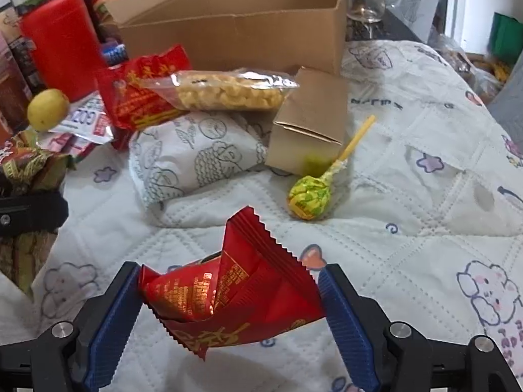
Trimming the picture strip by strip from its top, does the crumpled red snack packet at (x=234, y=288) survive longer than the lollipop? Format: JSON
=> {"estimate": "yes"}
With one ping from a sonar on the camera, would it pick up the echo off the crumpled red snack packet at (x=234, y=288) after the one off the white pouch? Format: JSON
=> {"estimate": "no"}
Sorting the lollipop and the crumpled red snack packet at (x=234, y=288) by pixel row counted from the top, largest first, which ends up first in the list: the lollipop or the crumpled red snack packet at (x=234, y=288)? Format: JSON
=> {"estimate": "the crumpled red snack packet"}
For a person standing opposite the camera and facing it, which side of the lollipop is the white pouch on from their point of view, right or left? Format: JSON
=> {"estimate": "right"}
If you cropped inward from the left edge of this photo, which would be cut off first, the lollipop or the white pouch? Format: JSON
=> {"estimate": "the white pouch"}
